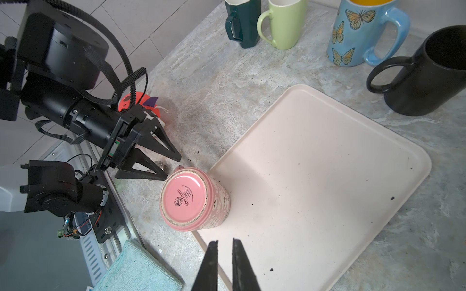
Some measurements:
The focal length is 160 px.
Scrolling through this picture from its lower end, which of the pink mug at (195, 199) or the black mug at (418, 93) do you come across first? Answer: the pink mug
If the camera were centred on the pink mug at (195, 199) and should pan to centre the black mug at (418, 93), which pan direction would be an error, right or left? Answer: left
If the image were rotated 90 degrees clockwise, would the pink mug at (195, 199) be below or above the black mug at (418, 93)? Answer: above
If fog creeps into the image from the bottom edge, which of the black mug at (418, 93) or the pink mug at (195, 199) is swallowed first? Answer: the pink mug
